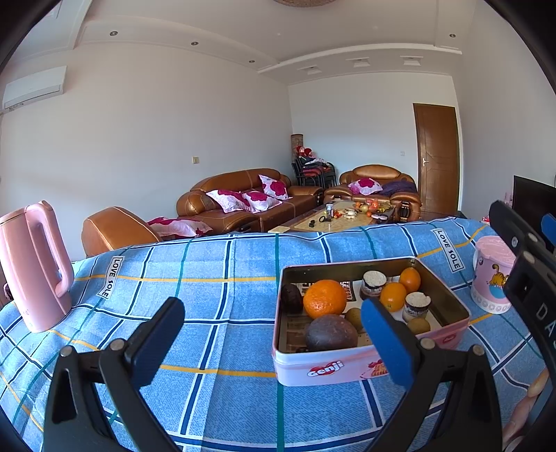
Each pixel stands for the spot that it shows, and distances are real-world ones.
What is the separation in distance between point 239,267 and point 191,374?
18.2cm

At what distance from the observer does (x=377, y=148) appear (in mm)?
3474

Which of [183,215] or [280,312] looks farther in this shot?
[183,215]

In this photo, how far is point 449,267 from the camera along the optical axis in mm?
265

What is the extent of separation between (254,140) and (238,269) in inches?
137.86

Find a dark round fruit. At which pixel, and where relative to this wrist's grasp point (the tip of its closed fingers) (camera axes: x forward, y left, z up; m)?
[330, 332], offset (0.032, -0.050, -0.045)

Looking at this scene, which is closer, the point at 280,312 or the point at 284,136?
the point at 280,312

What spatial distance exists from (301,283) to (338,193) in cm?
319.7

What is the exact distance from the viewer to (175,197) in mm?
2401

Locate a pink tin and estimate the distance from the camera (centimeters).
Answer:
(323,370), 14.7 centimeters

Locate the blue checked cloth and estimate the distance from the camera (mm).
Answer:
(222, 271), 324 mm

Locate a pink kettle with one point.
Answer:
(33, 264)

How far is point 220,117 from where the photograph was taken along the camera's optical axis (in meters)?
2.748

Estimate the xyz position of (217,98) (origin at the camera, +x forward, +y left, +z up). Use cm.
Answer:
(261.5, 81.4, 208.9)

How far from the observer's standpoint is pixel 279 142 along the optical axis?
12.829ft

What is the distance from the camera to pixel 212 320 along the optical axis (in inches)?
10.06

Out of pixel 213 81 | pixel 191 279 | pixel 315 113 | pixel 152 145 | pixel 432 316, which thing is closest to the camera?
pixel 432 316

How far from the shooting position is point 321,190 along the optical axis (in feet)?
11.474

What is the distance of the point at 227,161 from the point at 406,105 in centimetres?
350.5

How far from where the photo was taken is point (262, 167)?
3590 millimetres

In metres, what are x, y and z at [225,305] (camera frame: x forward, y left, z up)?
(0.284, 0.065, -0.095)
